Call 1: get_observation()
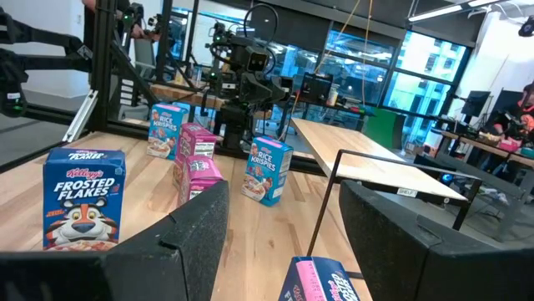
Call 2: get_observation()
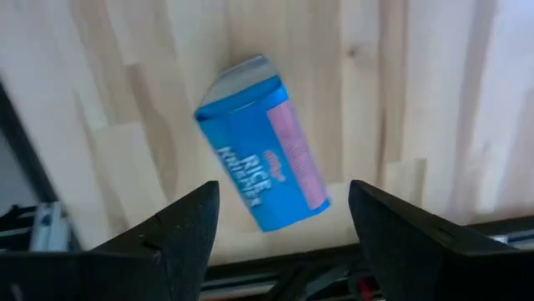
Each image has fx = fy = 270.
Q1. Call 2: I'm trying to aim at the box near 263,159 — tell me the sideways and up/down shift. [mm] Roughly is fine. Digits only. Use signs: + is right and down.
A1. -12, -9

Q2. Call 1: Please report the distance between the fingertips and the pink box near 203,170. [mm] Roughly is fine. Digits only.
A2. 248

